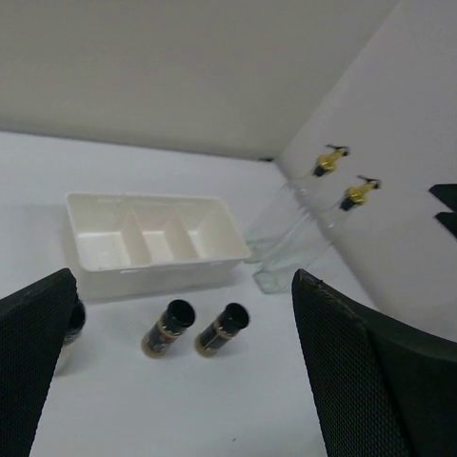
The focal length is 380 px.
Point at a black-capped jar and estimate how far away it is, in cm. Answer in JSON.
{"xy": [178, 316], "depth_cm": 47.7}
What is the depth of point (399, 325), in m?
0.09
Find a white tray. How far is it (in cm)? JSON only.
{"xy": [135, 245], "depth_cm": 62.0}
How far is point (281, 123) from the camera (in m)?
1.02
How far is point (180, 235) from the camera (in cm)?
66.7
